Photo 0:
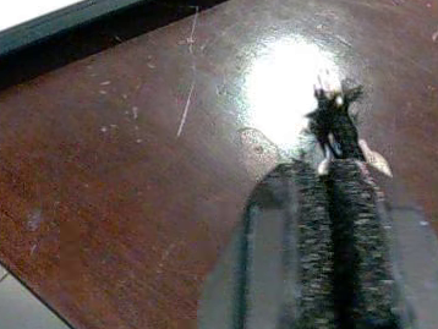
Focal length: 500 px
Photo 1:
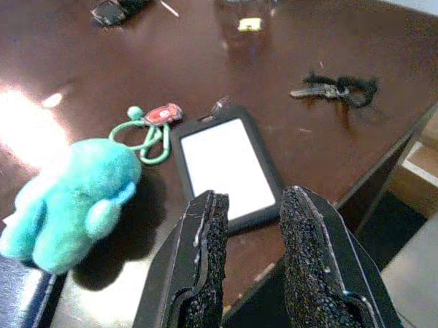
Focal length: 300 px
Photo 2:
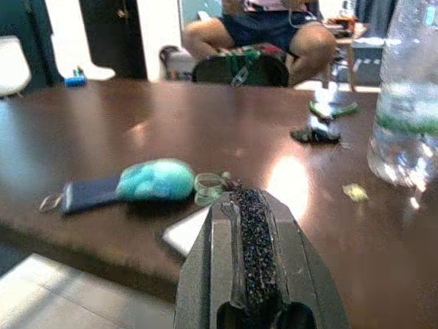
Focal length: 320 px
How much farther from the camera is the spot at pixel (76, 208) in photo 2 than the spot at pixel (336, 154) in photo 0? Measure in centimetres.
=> 25.5 cm
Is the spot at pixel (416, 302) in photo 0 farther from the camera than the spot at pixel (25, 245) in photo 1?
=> no
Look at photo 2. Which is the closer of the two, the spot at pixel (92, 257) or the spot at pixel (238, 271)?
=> the spot at pixel (238, 271)
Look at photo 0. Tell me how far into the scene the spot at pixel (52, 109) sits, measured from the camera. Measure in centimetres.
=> approx. 13.6 cm
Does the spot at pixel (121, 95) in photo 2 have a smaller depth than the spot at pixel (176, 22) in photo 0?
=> no
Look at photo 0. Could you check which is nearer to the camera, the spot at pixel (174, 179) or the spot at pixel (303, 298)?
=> the spot at pixel (303, 298)
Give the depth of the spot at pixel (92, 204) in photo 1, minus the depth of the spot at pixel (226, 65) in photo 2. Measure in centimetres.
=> -85.3 cm
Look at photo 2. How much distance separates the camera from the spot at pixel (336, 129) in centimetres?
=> approx. 53.4 cm
